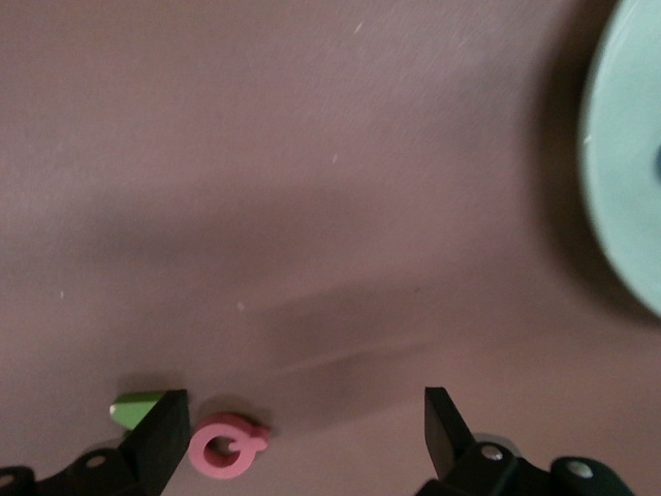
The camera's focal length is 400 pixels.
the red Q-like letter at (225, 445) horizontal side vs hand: left
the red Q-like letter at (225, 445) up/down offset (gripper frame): down by 4 centimetres
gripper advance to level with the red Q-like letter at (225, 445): 3 centimetres
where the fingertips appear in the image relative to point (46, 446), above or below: above
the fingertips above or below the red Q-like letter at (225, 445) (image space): above
